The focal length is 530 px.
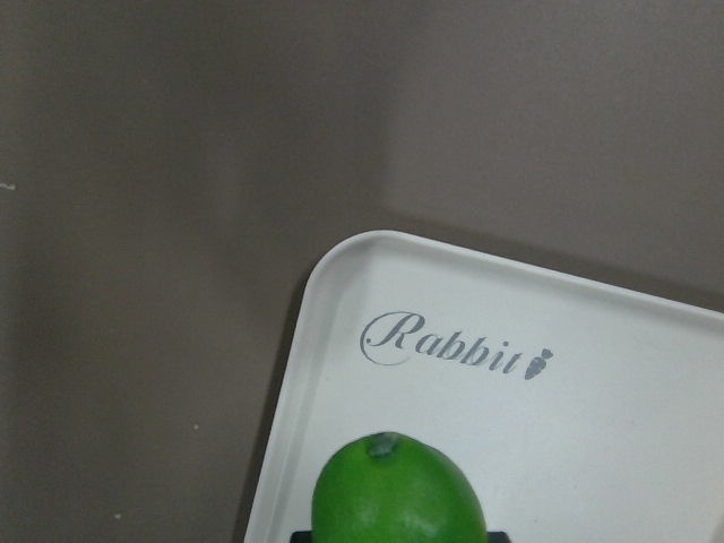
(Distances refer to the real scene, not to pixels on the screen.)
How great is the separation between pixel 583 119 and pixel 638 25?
0.145 feet

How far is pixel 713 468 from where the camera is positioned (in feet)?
0.84

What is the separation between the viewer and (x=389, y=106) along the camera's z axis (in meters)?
0.23

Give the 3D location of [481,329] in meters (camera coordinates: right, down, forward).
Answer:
(0.055, 0.025, 0.243)

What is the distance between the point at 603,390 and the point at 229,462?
18.3cm

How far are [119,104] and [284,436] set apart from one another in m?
0.17

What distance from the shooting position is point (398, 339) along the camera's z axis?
244 millimetres

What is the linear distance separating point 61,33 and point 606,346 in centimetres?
27.7

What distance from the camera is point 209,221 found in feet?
0.77

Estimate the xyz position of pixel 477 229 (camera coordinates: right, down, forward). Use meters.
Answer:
(0.052, -0.021, 0.237)

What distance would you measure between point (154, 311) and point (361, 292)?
0.314ft

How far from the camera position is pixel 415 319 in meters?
0.24

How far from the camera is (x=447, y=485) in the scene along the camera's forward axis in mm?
142

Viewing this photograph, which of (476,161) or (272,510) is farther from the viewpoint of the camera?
(272,510)

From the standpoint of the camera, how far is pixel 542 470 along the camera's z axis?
10.08 inches

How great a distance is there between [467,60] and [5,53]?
0.645 ft

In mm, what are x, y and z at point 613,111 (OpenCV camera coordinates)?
(109, -71, 229)

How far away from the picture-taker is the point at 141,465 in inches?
10.05

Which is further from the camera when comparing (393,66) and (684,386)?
(684,386)

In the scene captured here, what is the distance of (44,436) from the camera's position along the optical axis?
25.2 centimetres
